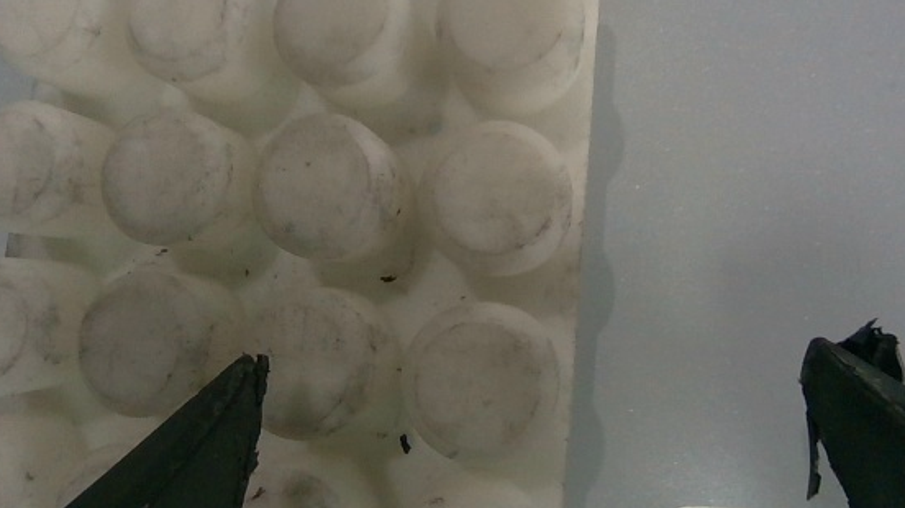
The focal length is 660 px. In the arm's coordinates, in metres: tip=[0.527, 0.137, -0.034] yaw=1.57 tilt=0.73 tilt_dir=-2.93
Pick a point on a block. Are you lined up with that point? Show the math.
Block: pixel (320, 169)
Where the gripper would land if lowered straight down: (507, 358)
Gap right in the image ≈ -0.034 m
Gap up in the image ≈ 0.033 m
Image right, in the arm's axes = (cos(yaw), sin(yaw)) = (cos(1.57), sin(1.57)) = (0.001, 1.000)
Image up, in the arm's axes = (-sin(yaw), cos(yaw)) = (-1.000, 0.001)
Move = gap right × image right + gap up × image up = -0.034 × (0.001, 1.000) + 0.033 × (-1.000, 0.001) = (-0.033, -0.034) m
New position = tip + move = (0.527, 0.137) + (-0.033, -0.034) = (0.494, 0.103) m
Length of the move = √((-0.033)² + (-0.034)²) = 0.047 m
Lined up (within 0.02 m)? 0.047 ≥ 0.02, so no
